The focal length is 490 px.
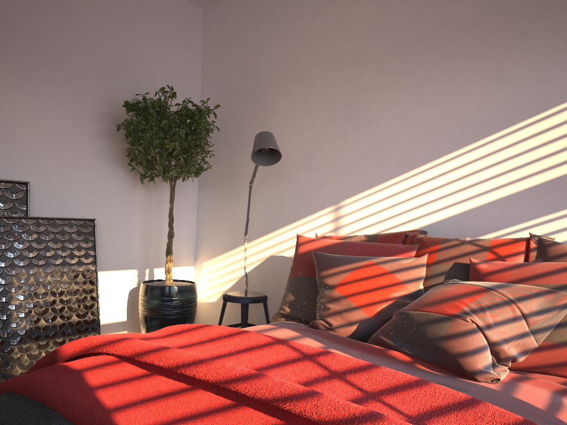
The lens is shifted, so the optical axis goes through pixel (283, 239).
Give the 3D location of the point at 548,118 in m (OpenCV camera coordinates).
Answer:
(1.41, -0.64, 2.60)

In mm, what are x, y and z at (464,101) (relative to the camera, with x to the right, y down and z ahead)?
(1067, -812, 2884)

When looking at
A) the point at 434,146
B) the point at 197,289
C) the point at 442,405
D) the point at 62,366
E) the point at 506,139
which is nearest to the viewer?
the point at 442,405

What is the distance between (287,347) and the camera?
5.31 ft

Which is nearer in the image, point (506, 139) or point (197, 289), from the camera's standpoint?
point (506, 139)

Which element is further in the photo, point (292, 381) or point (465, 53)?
point (465, 53)

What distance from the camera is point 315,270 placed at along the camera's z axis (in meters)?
2.75

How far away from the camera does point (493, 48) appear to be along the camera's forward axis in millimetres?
2781

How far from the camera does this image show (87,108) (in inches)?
141

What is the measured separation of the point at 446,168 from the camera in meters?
2.96

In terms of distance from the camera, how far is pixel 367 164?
3299mm

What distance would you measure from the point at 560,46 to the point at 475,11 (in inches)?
21.1

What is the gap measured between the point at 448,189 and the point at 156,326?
7.31ft

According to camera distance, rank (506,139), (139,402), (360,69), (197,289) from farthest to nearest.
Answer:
(197,289), (360,69), (506,139), (139,402)

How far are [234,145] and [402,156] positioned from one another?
60.7 inches

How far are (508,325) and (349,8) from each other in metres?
2.49

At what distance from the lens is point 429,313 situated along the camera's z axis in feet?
6.38

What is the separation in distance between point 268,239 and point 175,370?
8.12 ft

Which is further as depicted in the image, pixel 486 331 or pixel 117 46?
pixel 117 46

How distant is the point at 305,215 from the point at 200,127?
0.99 meters

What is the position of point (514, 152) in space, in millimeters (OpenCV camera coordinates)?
(1277, -481, 2709)

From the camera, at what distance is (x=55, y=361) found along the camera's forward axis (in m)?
1.87

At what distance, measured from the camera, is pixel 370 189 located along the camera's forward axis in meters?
3.28
